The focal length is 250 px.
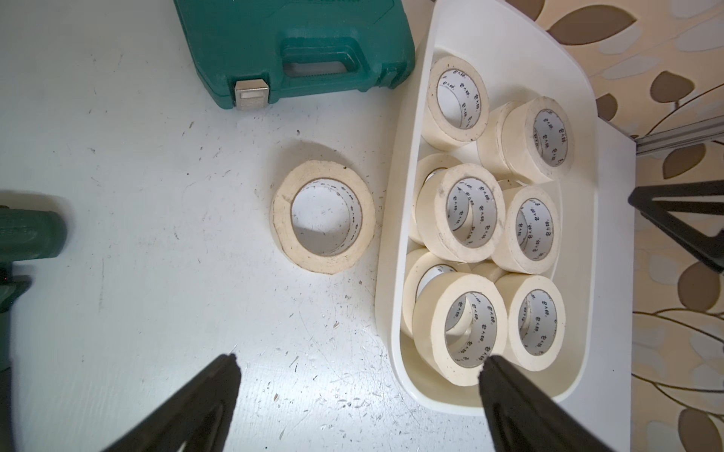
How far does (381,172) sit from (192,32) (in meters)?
0.230

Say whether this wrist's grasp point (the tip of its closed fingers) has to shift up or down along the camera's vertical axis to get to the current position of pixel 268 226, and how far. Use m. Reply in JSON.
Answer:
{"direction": "up", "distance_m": 0.048}

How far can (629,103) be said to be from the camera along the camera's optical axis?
553mm

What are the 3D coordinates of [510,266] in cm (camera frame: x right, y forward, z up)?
(20.1, 33.9, -5.2)

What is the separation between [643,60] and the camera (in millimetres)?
461

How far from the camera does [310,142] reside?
305mm

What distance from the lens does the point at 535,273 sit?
0.336 m

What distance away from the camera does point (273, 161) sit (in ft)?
0.941

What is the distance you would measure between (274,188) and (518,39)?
0.410 m

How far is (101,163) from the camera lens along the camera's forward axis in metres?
0.228

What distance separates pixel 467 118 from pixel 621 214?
0.489 meters

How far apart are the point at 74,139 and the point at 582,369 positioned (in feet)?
2.008

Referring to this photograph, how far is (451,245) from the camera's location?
0.284m

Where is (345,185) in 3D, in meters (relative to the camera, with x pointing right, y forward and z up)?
(-0.017, 0.282, 0.041)

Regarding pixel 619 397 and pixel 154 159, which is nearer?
pixel 154 159

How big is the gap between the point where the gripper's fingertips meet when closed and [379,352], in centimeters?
25.0

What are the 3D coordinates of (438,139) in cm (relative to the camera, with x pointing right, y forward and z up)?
(10.8, 35.2, 11.2)

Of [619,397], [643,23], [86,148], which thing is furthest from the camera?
[619,397]

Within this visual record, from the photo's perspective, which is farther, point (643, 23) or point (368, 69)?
point (643, 23)

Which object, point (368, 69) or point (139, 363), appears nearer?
point (139, 363)

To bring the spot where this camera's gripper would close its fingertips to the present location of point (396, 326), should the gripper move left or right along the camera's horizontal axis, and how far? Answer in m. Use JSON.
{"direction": "right", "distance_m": 0.033}

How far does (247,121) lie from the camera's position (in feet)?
0.914

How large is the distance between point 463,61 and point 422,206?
219mm

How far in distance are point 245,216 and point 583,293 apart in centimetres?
46.8

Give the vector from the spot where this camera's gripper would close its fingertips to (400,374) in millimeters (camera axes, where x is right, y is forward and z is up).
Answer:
(36, 136, -78)

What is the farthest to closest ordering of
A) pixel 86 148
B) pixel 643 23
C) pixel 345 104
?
pixel 643 23, pixel 345 104, pixel 86 148

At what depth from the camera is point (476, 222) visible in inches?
13.41
